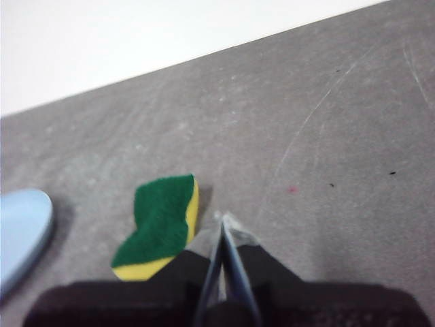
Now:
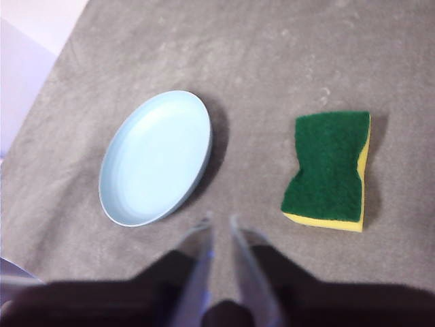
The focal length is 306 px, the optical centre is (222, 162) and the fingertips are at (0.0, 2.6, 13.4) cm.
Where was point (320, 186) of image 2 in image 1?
[150, 232]
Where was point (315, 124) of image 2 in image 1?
[150, 187]
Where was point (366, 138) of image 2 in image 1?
[191, 194]
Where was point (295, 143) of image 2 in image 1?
[134, 211]
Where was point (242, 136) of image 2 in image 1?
[87, 224]
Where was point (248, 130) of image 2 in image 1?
[93, 218]
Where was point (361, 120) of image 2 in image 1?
[187, 180]
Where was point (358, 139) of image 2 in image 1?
[185, 194]
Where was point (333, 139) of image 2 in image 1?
[164, 195]
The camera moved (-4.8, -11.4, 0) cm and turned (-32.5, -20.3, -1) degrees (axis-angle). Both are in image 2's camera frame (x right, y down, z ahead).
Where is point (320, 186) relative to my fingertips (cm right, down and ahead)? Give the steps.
In image 1: (150, 232)
Lens distortion: small
Without the rotation = (150, 232) rotated by (32.5, 20.3, 1) degrees = (263, 51)
Disparity in y = 51 − 186 = -135 px
Pixels from centre = 51 − 162 = -111 px
Depth = (focal length × move down − pixels from centre × move ahead) / disparity = (306 × (-11.4) − (-111) × 0) / (-135) = (-3488.4 − 0) / (-135) = -3488.4 / (-135) = 25.8 cm
Right of the camera = (x − centre x) × depth / focal length = (320 − 222) × 25.8 / 306 = 8.3 cm
Down from the camera = (y − centre y) × depth / focal length = (186 − 162) × 25.8 / 306 = 2.0 cm
Offset = (right, down, depth) − fingertips = (8.3, 2.0, 25.8) − (0.0, 2.6, 13.4) = (8.3, -0.6, 12.4) cm
Between the fingers? no
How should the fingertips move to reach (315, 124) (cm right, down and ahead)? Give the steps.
In image 1: (150, 187)
Lens distortion: small
Without the rotation = (150, 187) rotated by (32.5, 20.3, 1) degrees = (262, -1)
Disparity in y = -1 − 124 = -125 px
Pixels from centre = -1 − 162 = -163 px
Depth = (focal length × move down − pixels from centre × move ahead) / disparity = (306 × (-11.4) − (-163) × 0) / (-125) = (-3488.4 − 0) / (-125) = -3488.4 / (-125) = 27.9 cm
Right of the camera = (x − centre x) × depth / focal length = (315 − 222) × 27.9 / 306 = 8.5 cm
Down from the camera = (y − centre y) × depth / focal length = (124 − 162) × 27.9 / 306 = -3.5 cm
Offset = (right, down, depth) − fingertips = (8.5, -3.5, 27.9) − (0.0, 2.6, 13.4) = (8.5, -6.1, 14.5) cm
Between the fingers? no
